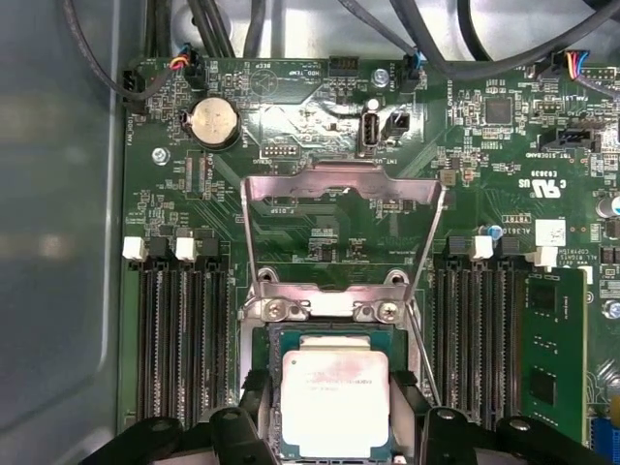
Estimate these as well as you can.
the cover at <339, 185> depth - 164 mm
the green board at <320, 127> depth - 166 mm
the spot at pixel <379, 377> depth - 154 mm
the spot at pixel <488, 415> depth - 158 mm
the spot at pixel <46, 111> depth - 121 mm
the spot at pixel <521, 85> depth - 166 mm
